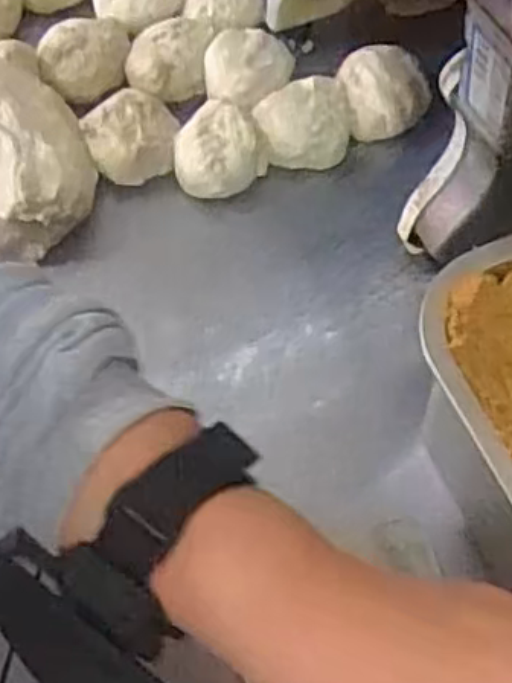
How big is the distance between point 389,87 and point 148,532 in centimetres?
47.2

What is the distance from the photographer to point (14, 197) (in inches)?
23.48

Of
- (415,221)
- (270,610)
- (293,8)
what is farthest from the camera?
(293,8)

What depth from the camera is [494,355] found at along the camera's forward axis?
481mm

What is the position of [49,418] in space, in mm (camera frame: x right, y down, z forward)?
(-70, 26, 306)

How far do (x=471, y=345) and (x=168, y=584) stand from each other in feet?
0.749

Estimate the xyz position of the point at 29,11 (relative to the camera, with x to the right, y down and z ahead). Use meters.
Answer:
(-0.182, -0.266, 0.733)

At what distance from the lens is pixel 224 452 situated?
0.315 m

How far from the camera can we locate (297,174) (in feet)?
2.192

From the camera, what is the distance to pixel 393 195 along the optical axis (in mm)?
660

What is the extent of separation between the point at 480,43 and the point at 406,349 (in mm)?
233

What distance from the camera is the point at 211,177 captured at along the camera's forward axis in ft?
2.095

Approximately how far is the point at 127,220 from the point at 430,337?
0.283 meters

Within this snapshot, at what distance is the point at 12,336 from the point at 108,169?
0.359 meters

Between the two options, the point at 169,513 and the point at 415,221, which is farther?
the point at 415,221

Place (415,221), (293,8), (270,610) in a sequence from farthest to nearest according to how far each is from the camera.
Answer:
(293,8) → (415,221) → (270,610)

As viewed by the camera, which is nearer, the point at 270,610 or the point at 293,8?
the point at 270,610

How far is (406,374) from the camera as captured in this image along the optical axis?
0.610 metres

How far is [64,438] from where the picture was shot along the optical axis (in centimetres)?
30.6

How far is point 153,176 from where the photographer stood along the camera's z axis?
0.666 metres

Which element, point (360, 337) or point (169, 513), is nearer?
point (169, 513)

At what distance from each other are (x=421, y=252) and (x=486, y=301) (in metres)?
0.155

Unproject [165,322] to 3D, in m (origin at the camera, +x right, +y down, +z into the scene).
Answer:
(-0.062, -0.013, 0.617)
